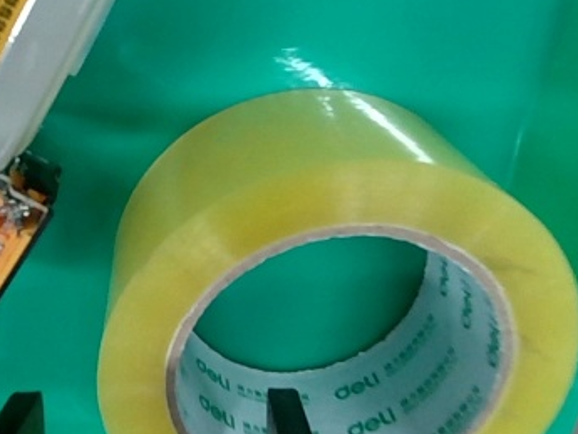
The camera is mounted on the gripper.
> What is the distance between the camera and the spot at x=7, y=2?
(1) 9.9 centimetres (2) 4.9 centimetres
(1)
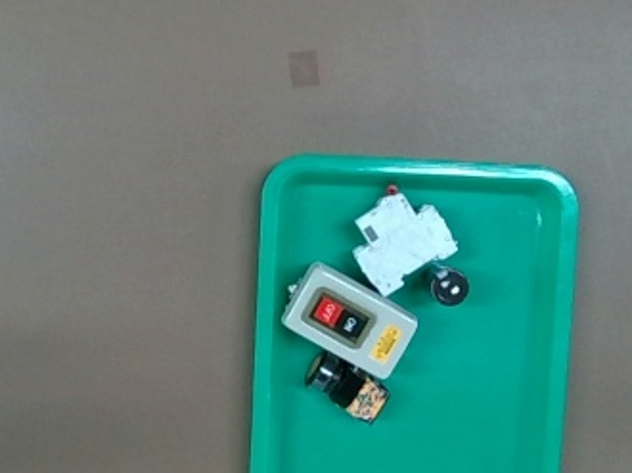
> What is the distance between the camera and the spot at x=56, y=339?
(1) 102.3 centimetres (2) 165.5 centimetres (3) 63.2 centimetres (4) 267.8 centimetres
(3)
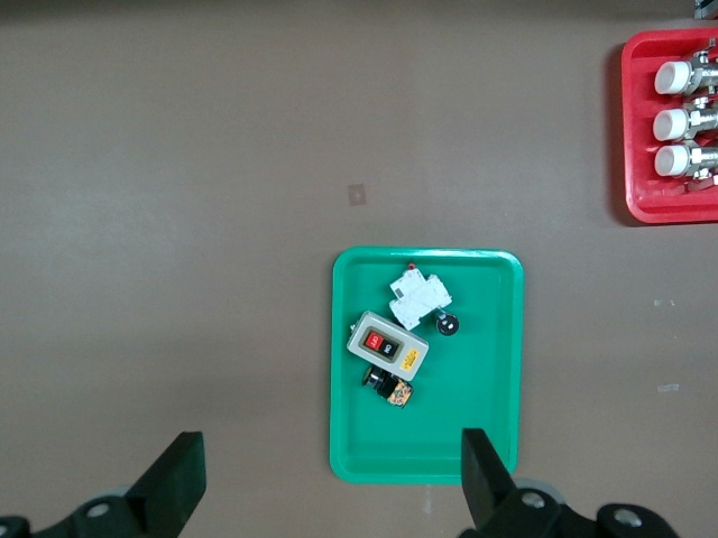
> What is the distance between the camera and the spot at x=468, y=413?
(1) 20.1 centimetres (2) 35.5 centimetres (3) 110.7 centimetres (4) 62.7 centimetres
(4)
